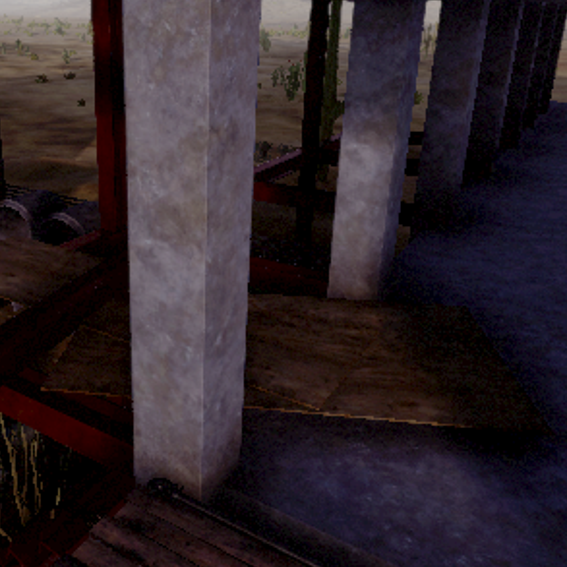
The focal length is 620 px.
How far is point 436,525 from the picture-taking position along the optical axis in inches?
188

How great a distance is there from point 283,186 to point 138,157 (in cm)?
922

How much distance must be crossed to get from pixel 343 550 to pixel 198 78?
328cm

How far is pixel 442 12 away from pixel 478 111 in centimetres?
447

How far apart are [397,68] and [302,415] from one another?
12.4 ft

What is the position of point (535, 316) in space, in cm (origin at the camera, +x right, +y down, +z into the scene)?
(284, 34, 818)

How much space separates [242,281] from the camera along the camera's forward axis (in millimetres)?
4392

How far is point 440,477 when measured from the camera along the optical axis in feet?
17.3

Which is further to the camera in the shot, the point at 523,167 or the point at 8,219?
the point at 523,167

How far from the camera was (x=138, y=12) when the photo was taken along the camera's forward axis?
3429mm

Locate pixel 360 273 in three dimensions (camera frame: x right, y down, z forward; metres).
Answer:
(0.84, -0.15, 7.89)

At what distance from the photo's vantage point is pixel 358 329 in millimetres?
6970

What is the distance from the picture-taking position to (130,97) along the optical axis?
365cm

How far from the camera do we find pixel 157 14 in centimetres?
339

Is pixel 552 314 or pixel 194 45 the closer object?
pixel 194 45

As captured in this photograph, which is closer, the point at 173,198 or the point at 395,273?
the point at 173,198

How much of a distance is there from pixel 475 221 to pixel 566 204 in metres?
2.44

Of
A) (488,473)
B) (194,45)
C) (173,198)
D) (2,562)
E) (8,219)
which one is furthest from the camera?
(8,219)

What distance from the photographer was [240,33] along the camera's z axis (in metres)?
3.61

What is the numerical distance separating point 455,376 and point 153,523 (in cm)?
335

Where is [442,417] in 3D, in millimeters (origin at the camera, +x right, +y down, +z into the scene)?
(1240, 1088, 5674)

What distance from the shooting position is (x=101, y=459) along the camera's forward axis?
5.10 metres

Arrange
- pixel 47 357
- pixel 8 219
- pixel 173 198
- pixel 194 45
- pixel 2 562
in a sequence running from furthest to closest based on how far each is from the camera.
pixel 8 219
pixel 47 357
pixel 2 562
pixel 173 198
pixel 194 45
